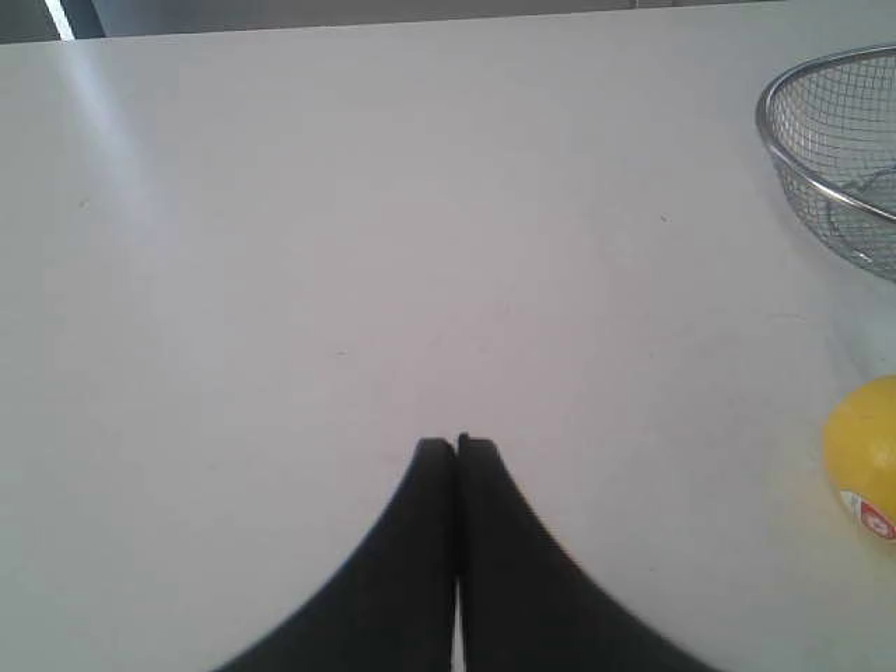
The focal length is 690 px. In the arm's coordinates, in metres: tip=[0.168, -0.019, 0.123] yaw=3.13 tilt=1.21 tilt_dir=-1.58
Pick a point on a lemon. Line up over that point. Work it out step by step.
Lemon: pixel (860, 433)
Spot straight below the gripper: below the picture
Error right in the picture ~ 0.139 m
Error up in the picture ~ 0.080 m
Picture right, in the arm's axes = (cos(yaw), sin(yaw)) = (cos(3.13), sin(3.13)) = (-1.000, 0.012)
Picture up, in the arm's axes = (-sin(yaw), cos(yaw)) = (-0.012, -1.000)
Move = error right * picture right + error up * picture up = 0.139 * (-1.000, 0.012) + 0.080 * (-0.012, -1.000) = (-0.140, -0.078) m
Goal = tip + move = (0.168, -0.019) + (-0.140, -0.078) = (0.028, -0.097) m
Length of the move = sqrt((-0.140)**2 + (-0.078)**2) = 0.160 m
Lined up before the move (within 0.02 m)? 0.160 >= 0.02, so no
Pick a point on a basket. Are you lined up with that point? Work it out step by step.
Basket: pixel (826, 118)
Spot straight below the gripper: below the picture
Error right in the picture ~ 0.223 m
Error up in the picture ~ 0.314 m
Picture right, in the arm's axes = (cos(yaw), sin(yaw)) = (cos(3.13), sin(3.13)) = (-1.000, 0.012)
Picture up, in the arm's axes = (-sin(yaw), cos(yaw)) = (-0.012, -1.000)
Move = error right * picture right + error up * picture up = 0.223 * (-1.000, 0.012) + 0.314 * (-0.012, -1.000) = (-0.227, -0.311) m
Goal = tip + move = (0.168, -0.019) + (-0.227, -0.311) = (-0.059, -0.330) m
Length of the move = sqrt((-0.227)**2 + (-0.311)**2) = 0.385 m
Lined up (within 0.02 m)? 0.385 >= 0.02, so no
